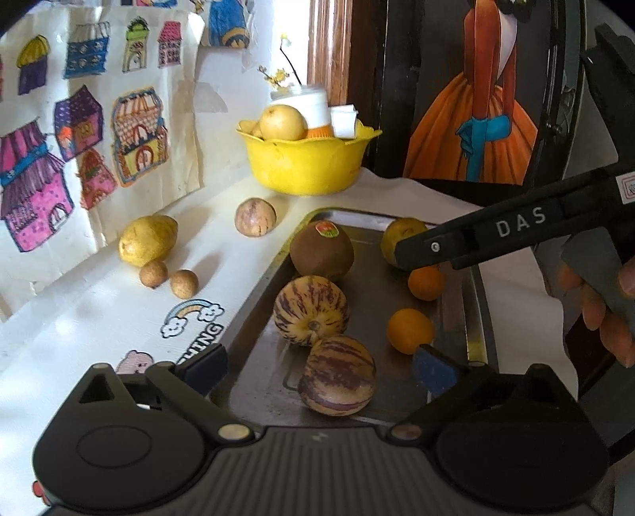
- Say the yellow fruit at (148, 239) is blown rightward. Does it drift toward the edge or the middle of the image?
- the middle
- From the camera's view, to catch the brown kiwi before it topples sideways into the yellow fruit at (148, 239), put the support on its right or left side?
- left
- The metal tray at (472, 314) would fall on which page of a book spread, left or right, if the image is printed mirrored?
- left
